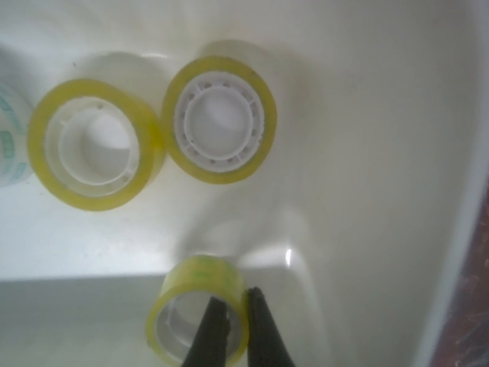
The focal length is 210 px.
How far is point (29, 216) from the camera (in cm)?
10.0
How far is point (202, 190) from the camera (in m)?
0.105
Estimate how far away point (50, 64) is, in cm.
8.6
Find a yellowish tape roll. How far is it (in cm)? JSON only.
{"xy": [82, 101], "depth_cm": 7.7}
